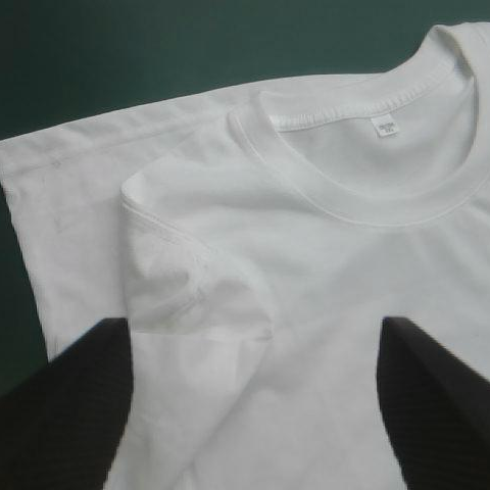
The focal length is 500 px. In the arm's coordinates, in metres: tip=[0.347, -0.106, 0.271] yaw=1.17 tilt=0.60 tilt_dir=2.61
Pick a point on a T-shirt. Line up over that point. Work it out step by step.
T-shirt: pixel (415, 191)
Spot straight below the gripper: (232, 344)
Error right in the image ≈ 0.123 m
Error up in the image ≈ 0.094 m
Image right, in the arm's axes = (cos(yaw), sin(yaw)) = (cos(1.17), sin(1.17)) = (0.390, 0.921)
Image up, in the arm's axes = (-sin(yaw), cos(yaw)) = (-0.921, 0.390)
Move = error right × image right + error up × image up = 0.123 × (0.390, 0.921) + 0.094 × (-0.921, 0.390) = (-0.039, 0.150) m
New position = tip + move = (0.347, -0.106) + (-0.039, 0.150) = (0.308, 0.044) m
Length of the move = √((-0.039)² + 0.150²) = 0.155 m
Lined up before the move (within 0.02 m)? 0.155 ≥ 0.02, so no
